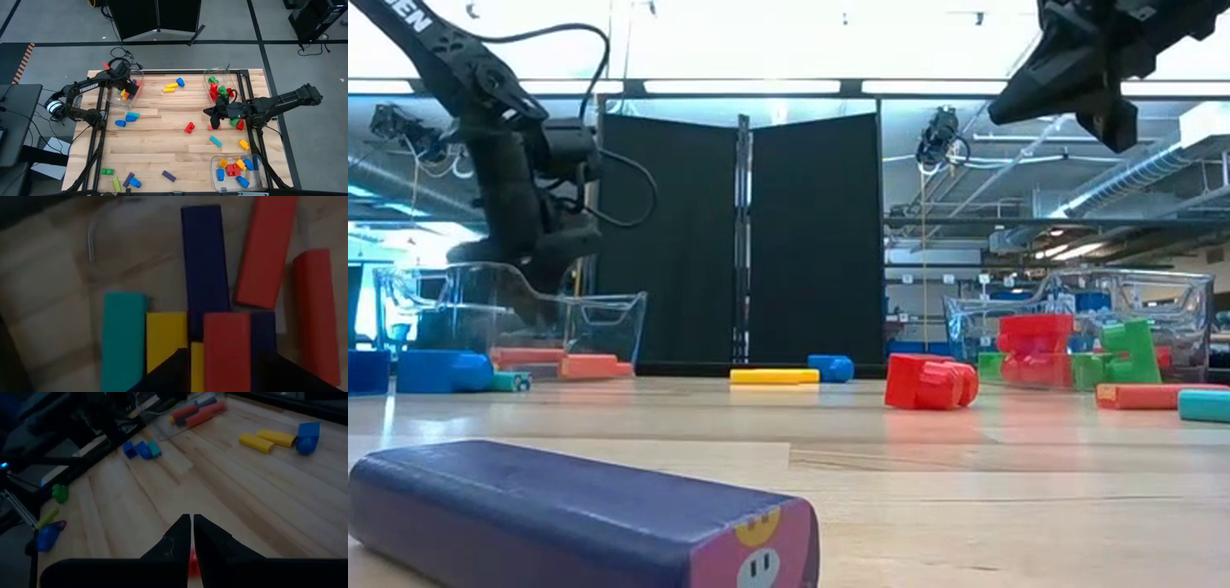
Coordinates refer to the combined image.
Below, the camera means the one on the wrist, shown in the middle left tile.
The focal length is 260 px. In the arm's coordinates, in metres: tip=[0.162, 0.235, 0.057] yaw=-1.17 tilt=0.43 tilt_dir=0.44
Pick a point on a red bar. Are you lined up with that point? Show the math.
Red bar: pixel (226, 383)
Where the gripper would land: (222, 357)
Offset right in the image ≈ 0.003 m
Offset up in the image ≈ -0.014 m
Image right, in the arm's axes = (cos(yaw), sin(yaw)) = (cos(-1.17), sin(-1.17)) = (0.390, -0.921)
Image up, in the arm's axes = (-sin(yaw), cos(yaw)) = (0.921, 0.390)
Move = offset right · image right + offset up · image up = 0.003 · (0.390, -0.921) + (-0.014) · (0.921, 0.390) = (-0.012, -0.008) m
Target = tip + move = (0.162, 0.235) + (-0.012, -0.008) = (0.150, 0.227) m
Distance to move = √((-0.012)² + (-0.008)²) = 0.014 m
Lined up (within 0.02 m)? 0.014 < 0.02, so yes
